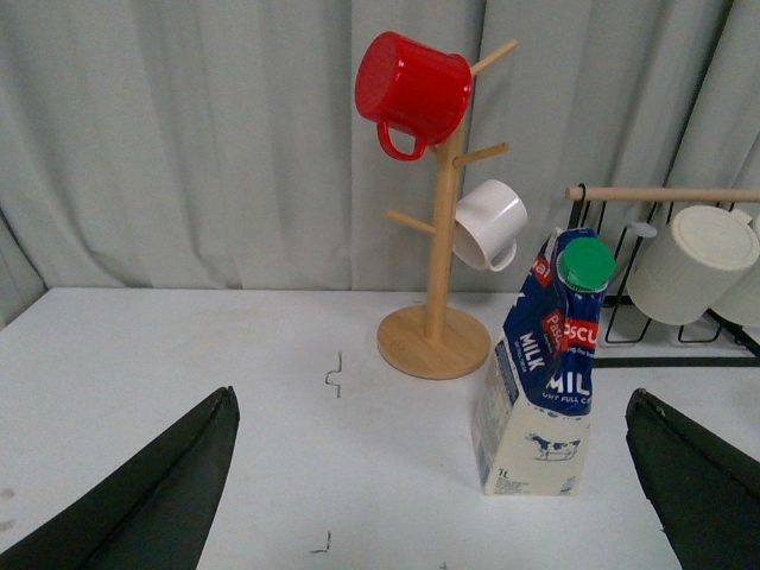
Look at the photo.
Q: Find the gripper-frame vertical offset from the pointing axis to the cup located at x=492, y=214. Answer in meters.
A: 0.095 m down
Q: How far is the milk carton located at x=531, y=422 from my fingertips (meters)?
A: 0.239 m
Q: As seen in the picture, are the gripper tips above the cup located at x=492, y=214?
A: no
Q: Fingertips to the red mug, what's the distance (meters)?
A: 0.296 m
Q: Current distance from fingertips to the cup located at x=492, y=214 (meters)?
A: 0.384 m
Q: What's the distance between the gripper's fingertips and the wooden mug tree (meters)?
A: 0.420 m
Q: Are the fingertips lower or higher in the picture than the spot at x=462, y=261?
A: lower
